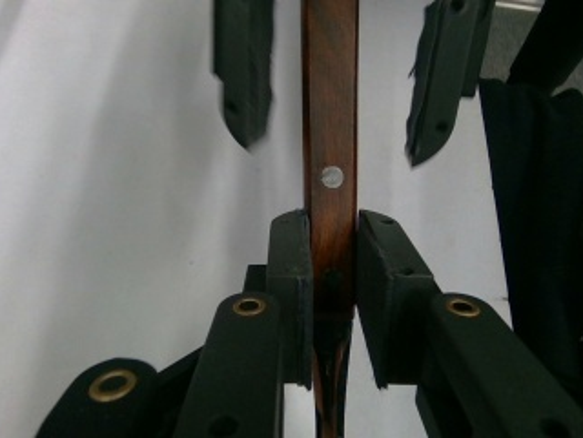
**I'm wondering how far the handle located at (330,110) is from the point at (578,218).**
8.9 inches

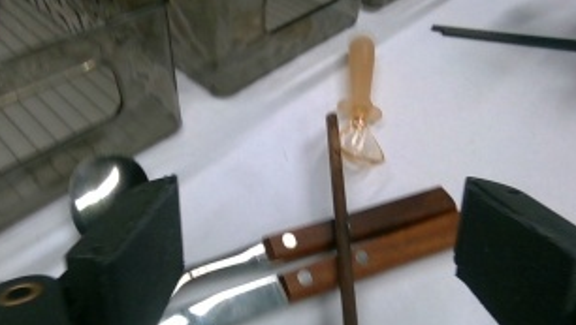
**I'm wondering how far the point at (251,36) is from the bins located at (27,111).**
5.4 inches

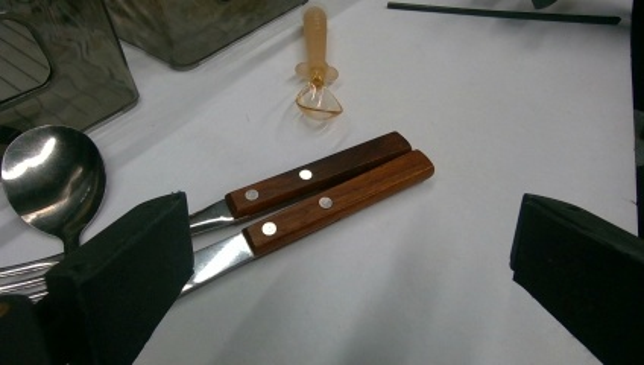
**I'm wondering how far the point at (444,234) is from the knives located at (348,192).**
2.0 inches

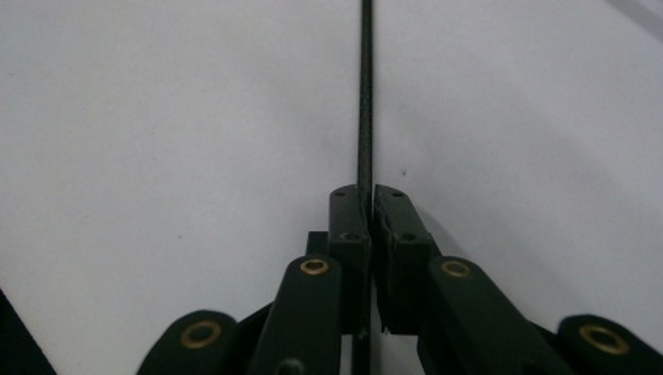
**I'm wondering how far the thin black stick located at (363,94) is from the point at (250,322).**
3.4 inches

